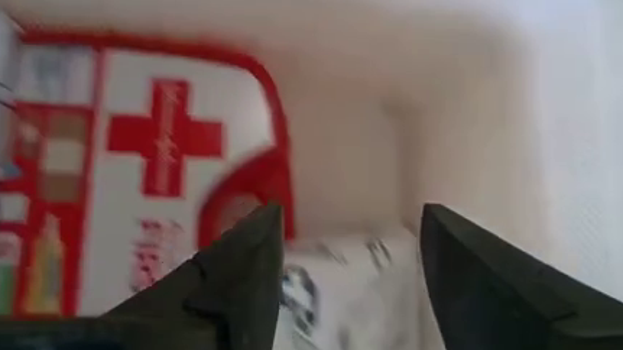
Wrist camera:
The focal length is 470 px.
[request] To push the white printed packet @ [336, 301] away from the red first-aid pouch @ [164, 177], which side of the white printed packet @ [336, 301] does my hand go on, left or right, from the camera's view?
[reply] Left.
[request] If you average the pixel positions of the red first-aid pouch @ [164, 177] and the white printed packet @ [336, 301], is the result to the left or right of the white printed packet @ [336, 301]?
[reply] Left.
